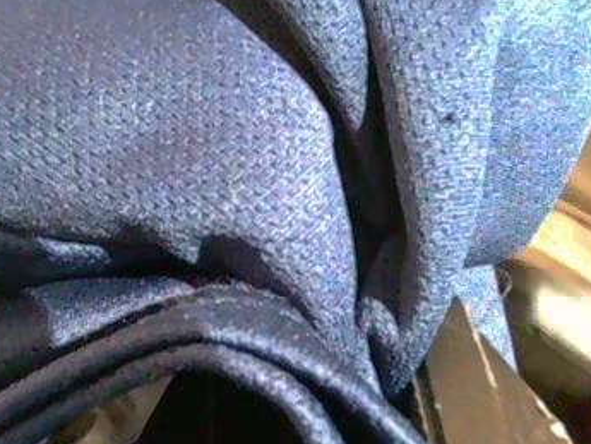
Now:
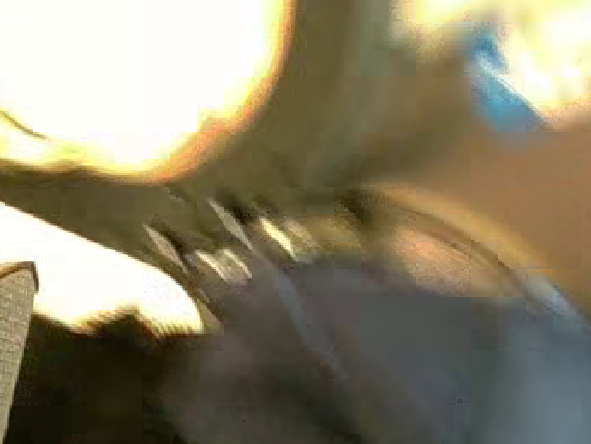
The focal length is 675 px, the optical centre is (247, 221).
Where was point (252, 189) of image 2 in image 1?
hidden
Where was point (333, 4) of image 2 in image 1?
out of view
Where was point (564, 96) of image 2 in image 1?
out of view
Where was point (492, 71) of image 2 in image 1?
out of view
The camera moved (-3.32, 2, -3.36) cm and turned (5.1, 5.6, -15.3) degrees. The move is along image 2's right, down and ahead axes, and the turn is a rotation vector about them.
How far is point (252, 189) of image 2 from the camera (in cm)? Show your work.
Match in image 1: hidden, so can't triangulate
Depth ≈ 38.8 cm
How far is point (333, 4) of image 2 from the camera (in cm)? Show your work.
Match in image 1: out of view, so can't triangulate
Depth ≈ 31.1 cm
